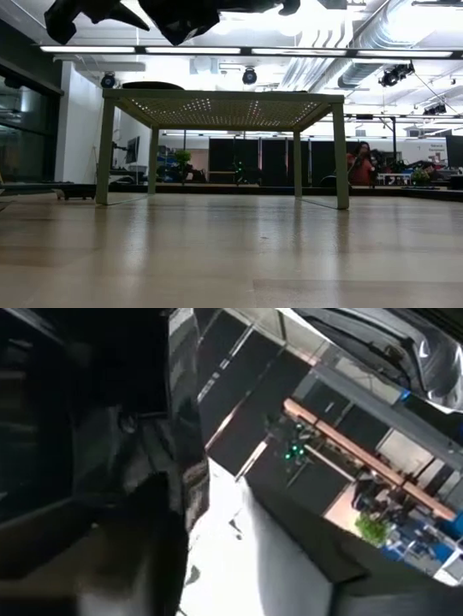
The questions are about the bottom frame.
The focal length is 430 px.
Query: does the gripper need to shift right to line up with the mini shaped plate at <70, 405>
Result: No.
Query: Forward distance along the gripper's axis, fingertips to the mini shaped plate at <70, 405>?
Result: Something like 2.6cm.
